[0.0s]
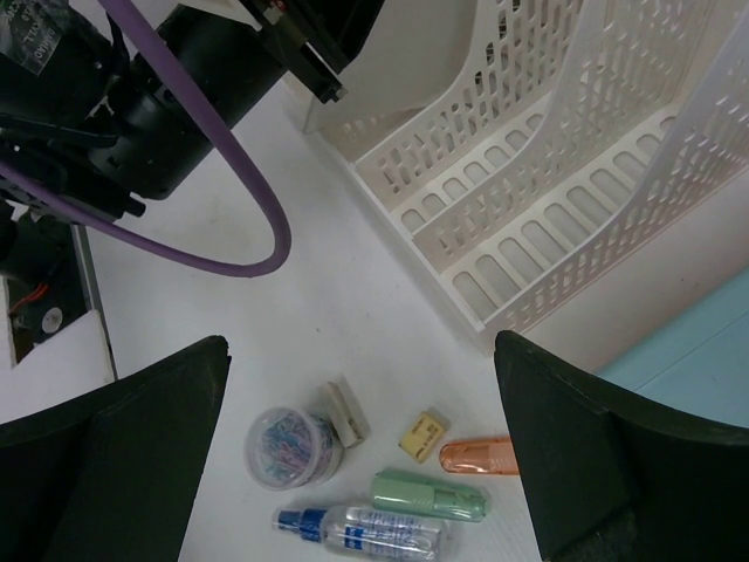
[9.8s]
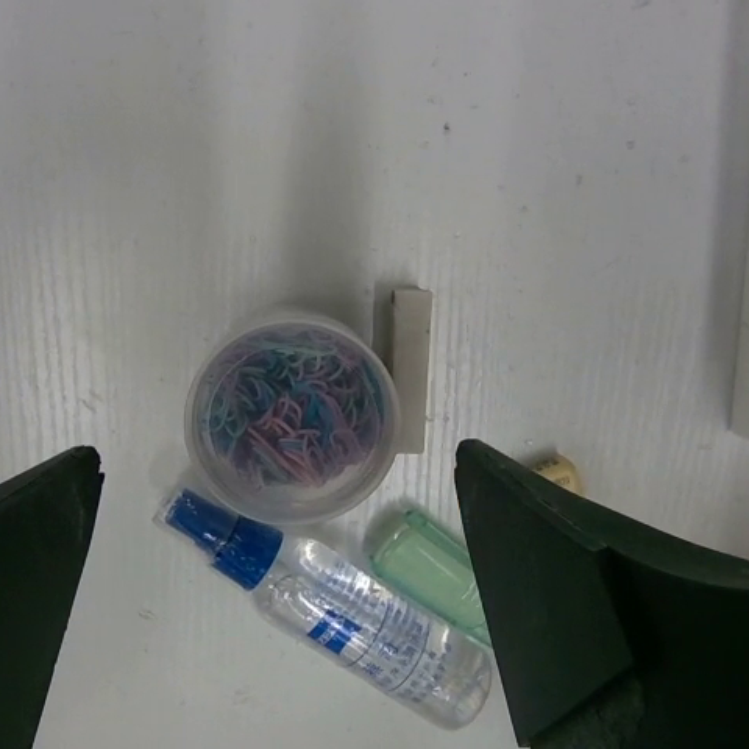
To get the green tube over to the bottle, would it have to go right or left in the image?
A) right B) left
B

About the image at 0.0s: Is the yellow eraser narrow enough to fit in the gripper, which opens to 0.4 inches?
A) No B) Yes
A

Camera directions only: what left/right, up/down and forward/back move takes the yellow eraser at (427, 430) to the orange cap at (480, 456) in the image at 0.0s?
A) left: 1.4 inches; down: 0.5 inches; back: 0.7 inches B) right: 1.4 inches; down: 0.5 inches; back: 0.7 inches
B

